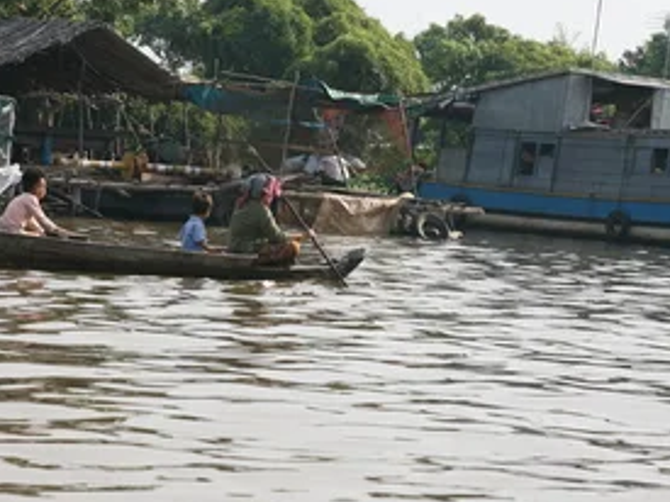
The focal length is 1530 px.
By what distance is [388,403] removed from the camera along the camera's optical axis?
889cm

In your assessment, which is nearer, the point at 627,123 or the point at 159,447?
the point at 159,447

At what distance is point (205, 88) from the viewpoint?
2961cm

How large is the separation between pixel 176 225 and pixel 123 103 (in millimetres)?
6533

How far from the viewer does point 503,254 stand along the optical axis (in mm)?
26088

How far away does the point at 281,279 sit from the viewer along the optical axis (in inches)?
620

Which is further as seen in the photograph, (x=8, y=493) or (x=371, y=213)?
(x=371, y=213)

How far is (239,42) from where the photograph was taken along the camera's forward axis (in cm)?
5771

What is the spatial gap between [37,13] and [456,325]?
29672mm

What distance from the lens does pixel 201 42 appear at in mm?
59003

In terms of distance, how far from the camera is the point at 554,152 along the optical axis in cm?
3477

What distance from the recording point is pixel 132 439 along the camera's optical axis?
7.12 meters

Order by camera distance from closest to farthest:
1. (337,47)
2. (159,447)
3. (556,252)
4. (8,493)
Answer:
(8,493)
(159,447)
(556,252)
(337,47)

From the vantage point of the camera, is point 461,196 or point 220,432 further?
point 461,196

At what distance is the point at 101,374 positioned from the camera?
9117mm

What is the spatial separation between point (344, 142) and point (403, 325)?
28.6 meters

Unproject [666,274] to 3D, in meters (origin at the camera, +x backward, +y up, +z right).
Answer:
(-23.51, -0.35, 5.05)

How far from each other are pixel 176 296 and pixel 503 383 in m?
4.73

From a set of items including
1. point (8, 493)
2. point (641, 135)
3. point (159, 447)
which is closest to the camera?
point (8, 493)

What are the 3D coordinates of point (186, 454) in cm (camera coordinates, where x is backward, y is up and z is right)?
(-691, -92, -67)

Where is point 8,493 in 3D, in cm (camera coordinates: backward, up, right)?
(-583, -93, -125)

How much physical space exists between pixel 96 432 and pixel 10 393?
109 centimetres

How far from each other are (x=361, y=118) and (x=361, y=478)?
35249mm
